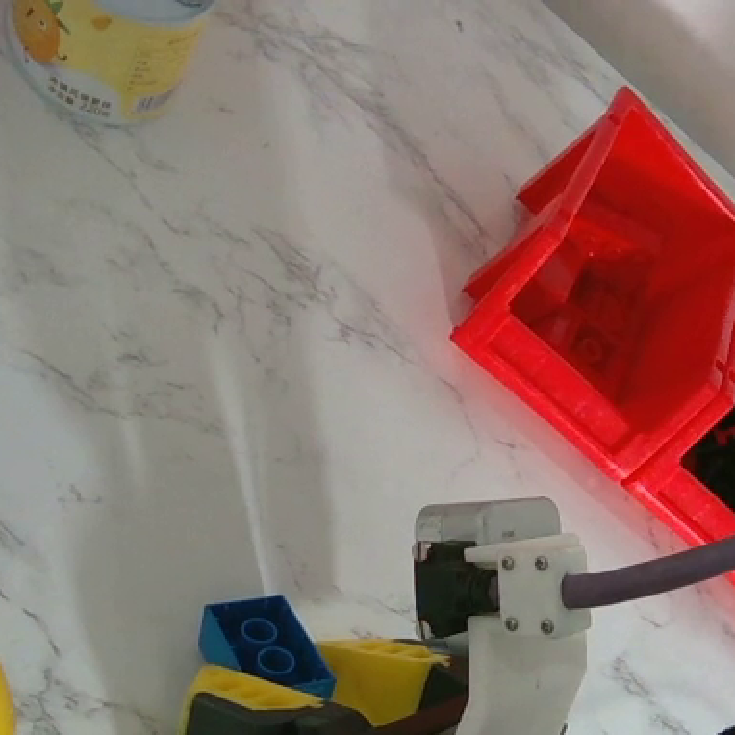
Does the robot need to move its hand up or down, as its camera sees things, to point at the can?
up
Tool tip moves 200 mm along its heading. Still short of the blue lego at (253, 635) afterwards?
no
Along the gripper's axis, how far is the can ahead of the jaws?
268 mm
Where does the blue lego at (253, 635) sit, left or right, with respect to the gripper?
left
In the left-right direction, how far is the can from the fingers?
115 mm to the left
